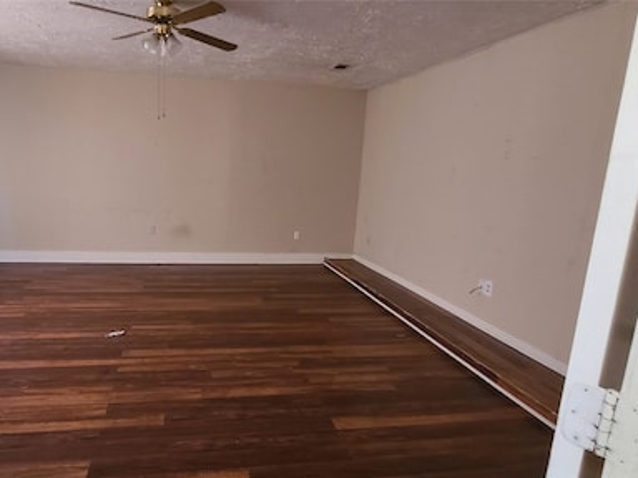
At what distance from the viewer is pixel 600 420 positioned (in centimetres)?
62

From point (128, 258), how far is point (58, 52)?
2.37 meters

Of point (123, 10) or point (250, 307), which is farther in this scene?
point (250, 307)

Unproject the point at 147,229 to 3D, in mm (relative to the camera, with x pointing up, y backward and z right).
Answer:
(112, -4816, -2128)

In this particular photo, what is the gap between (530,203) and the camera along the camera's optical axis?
10.3 ft

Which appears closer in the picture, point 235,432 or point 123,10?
point 235,432

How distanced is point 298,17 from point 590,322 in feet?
8.89

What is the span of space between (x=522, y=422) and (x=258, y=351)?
1.50 metres

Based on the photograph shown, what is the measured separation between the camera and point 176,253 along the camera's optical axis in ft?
16.3

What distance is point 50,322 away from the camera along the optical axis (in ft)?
9.26

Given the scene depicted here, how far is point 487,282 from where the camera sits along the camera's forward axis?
3480 millimetres

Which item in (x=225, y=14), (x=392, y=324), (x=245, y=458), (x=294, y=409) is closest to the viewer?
(x=245, y=458)

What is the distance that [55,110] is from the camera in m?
4.24

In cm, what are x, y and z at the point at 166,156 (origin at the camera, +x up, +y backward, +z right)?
(99, -475, -184)

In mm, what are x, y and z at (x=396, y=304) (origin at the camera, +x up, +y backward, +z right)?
(-578, -3858, 635)

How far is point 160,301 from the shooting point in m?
3.55

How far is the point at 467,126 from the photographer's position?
3.69 meters

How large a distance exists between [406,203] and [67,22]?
3.46 metres

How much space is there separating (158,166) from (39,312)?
2.31 m

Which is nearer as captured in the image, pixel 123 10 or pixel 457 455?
pixel 457 455

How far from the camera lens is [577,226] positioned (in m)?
2.82

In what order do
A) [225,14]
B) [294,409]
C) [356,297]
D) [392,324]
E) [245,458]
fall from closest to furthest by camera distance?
[245,458] → [294,409] → [225,14] → [392,324] → [356,297]

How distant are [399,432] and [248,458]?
763 mm
